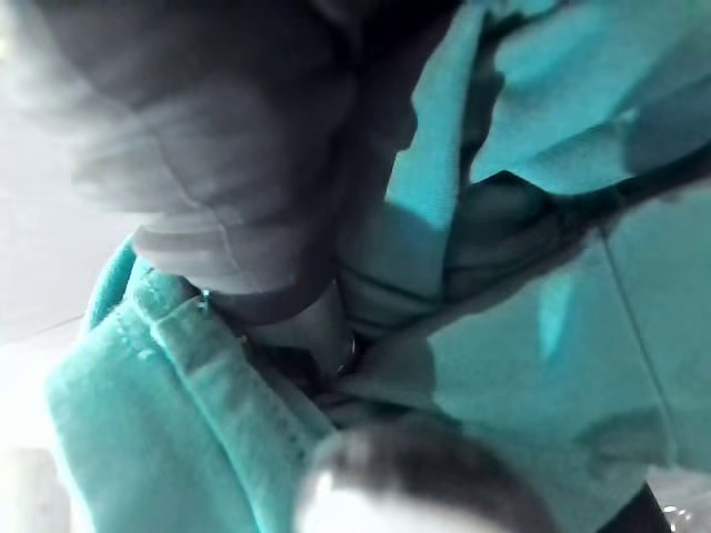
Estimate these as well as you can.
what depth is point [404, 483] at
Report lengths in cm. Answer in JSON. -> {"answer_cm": 7.1}
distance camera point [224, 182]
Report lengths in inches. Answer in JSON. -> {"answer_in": 2.5}
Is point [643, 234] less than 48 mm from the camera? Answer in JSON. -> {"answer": false}
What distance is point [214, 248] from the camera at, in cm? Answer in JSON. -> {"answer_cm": 7.4}
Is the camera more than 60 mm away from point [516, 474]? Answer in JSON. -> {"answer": true}
